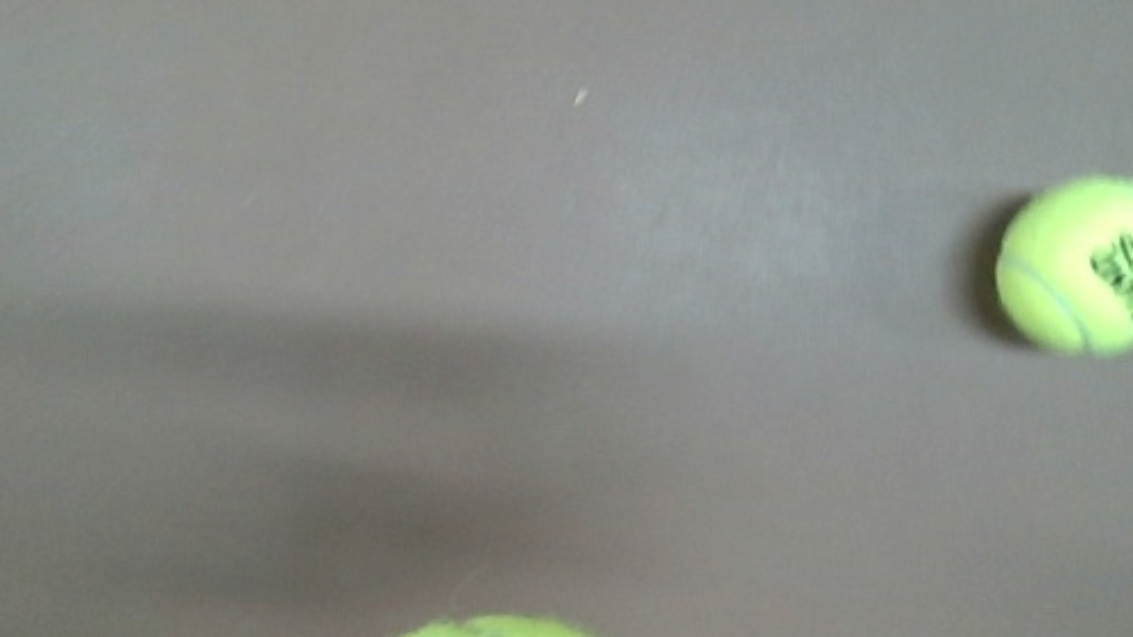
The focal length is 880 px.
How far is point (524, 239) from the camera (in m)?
0.39
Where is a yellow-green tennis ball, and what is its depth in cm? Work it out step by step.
Pixel: (1095, 266)
Opposite edges: (1090, 351), (1101, 177)
Apparent size = √((1101 − 1090)² + (351 − 177)²) = 174 px
Physical size ≈ 6.7 cm
Depth = focal length × physical size ÷ apparent size = 880 × 6.7 ÷ 174 = 33.9 cm
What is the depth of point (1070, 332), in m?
0.34
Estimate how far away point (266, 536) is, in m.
0.41
